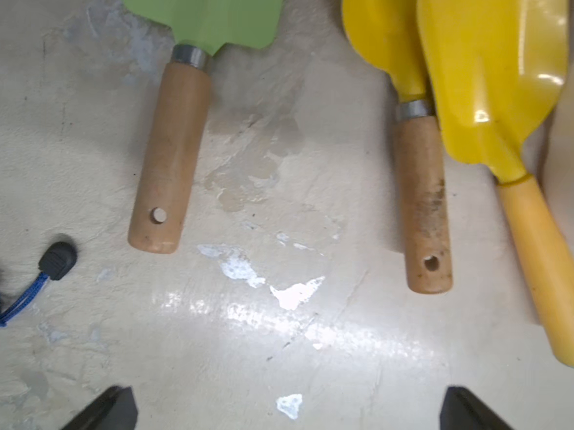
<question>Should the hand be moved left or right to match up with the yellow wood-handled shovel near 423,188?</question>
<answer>right</answer>
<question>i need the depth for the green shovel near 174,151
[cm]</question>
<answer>13.9</answer>
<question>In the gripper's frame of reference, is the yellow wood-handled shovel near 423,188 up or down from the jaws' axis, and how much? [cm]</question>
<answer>up 3.1</answer>
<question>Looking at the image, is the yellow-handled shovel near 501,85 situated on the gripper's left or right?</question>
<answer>right</answer>
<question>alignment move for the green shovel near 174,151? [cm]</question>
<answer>left 4.9 and up 4.8</answer>
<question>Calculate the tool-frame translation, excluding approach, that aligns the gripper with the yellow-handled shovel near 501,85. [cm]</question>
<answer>right 10.6 and up 6.9</answer>
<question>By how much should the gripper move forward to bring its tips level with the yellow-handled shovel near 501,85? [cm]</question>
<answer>11.1</answer>
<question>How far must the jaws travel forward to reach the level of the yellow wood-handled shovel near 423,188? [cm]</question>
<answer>7.9</answer>
